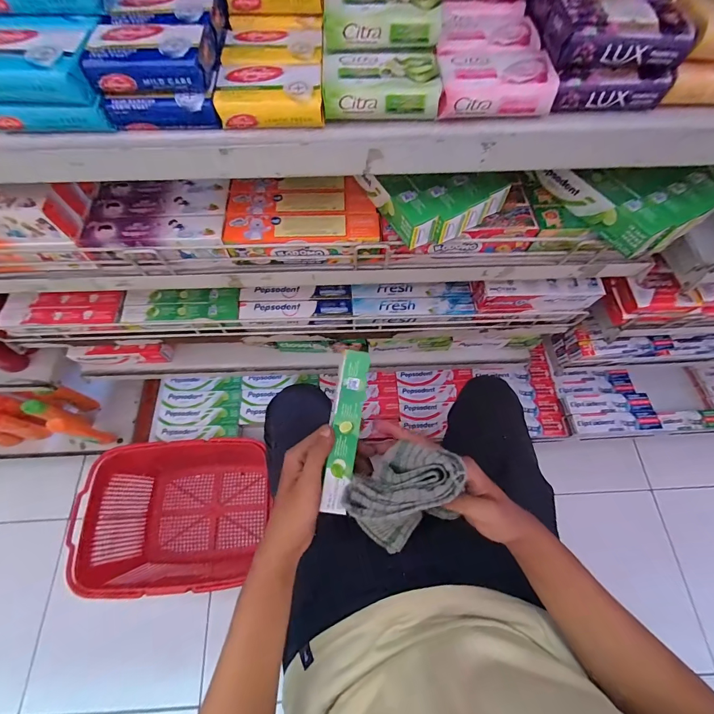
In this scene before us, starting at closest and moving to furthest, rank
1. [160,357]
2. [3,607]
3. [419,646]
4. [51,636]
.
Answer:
[419,646] < [160,357] < [51,636] < [3,607]

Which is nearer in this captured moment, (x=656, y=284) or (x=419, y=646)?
(x=419, y=646)

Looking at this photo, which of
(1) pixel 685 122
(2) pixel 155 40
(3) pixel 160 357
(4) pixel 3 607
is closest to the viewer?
(2) pixel 155 40

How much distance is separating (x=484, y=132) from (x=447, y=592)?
0.441 metres

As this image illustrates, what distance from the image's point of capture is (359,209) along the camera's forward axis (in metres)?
0.363

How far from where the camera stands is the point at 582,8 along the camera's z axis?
0.223m

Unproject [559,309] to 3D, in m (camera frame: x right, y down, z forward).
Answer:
(0.293, -0.069, 0.493)

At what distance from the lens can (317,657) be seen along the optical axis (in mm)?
360

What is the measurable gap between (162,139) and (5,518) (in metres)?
1.472

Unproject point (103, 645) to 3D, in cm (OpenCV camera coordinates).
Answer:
(-61.8, 70.2, 83.0)

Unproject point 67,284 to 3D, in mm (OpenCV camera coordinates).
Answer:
(-329, -83, 387)

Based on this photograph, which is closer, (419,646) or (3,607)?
(419,646)

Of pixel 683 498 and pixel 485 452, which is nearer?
pixel 485 452

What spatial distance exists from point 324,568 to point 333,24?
0.518 m

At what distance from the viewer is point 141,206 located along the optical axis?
0.368 metres

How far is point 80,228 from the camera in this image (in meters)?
0.352

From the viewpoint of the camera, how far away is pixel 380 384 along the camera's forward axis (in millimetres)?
897

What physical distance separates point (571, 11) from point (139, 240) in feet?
1.320

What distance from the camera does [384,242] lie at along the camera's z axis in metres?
0.352

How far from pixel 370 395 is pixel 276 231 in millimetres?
590

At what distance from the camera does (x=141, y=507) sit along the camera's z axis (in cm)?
87.0

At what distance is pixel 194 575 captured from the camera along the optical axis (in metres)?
0.810

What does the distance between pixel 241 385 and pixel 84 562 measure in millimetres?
472
